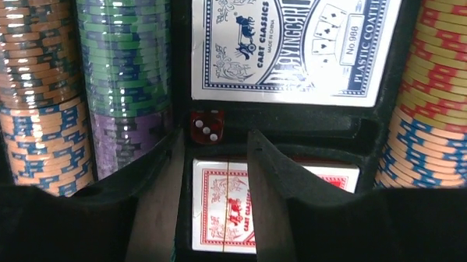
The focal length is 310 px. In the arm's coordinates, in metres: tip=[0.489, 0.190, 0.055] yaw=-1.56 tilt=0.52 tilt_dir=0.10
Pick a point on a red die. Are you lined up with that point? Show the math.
Red die: pixel (207, 126)
Going straight down, the gripper lands at: (216, 127)
Gap right in the image ≈ -0.004 m
Gap up in the image ≈ 0.001 m
Image right, in the arm's axes = (cos(yaw), sin(yaw)) = (cos(-1.56), sin(-1.56)) = (0.011, -1.000)
Image up, in the arm's axes = (-sin(yaw), cos(yaw)) = (1.000, 0.011)
Move = gap right × image right + gap up × image up = -0.004 × (0.011, -1.000) + 0.001 × (1.000, 0.011) = (0.001, 0.004) m
Goal = tip + move = (0.489, 0.190) + (0.001, 0.004) = (0.490, 0.194) m
Distance to move = √(0.001² + 0.004²) = 0.004 m
Lined up (within 0.02 m)? 0.004 < 0.02, so yes
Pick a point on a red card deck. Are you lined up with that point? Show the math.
Red card deck: pixel (221, 213)
Going straight down, the gripper lands at: (216, 127)
Gap right in the image ≈ 0.003 m
Gap up in the image ≈ -0.055 m
Image right, in the arm's axes = (cos(yaw), sin(yaw)) = (cos(-1.56), sin(-1.56)) = (0.011, -1.000)
Image up, in the arm's axes = (-sin(yaw), cos(yaw)) = (1.000, 0.011)
Move = gap right × image right + gap up × image up = 0.003 × (0.011, -1.000) + (-0.055) × (1.000, 0.011) = (-0.055, -0.004) m
Goal = tip + move = (0.489, 0.190) + (-0.055, -0.004) = (0.434, 0.186) m
Distance to move = √((-0.055)² + (-0.004)²) = 0.055 m
Lined up (within 0.02 m)? 0.055 ≥ 0.02, so no
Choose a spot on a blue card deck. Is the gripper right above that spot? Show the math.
Blue card deck: pixel (295, 31)
Going straight down, the gripper lands at: (216, 127)
Gap right in the image ≈ 0.036 m
Gap up in the image ≈ 0.051 m
Image right, in the arm's axes = (cos(yaw), sin(yaw)) = (cos(-1.56), sin(-1.56)) = (0.011, -1.000)
Image up, in the arm's axes = (-sin(yaw), cos(yaw)) = (1.000, 0.011)
Move = gap right × image right + gap up × image up = 0.036 × (0.011, -1.000) + 0.051 × (1.000, 0.011) = (0.051, -0.035) m
Goal = tip + move = (0.489, 0.190) + (0.051, -0.035) = (0.540, 0.155) m
Distance to move = √(0.051² + (-0.035)²) = 0.062 m
Lined up (within 0.02 m)? 0.062 ≥ 0.02, so no
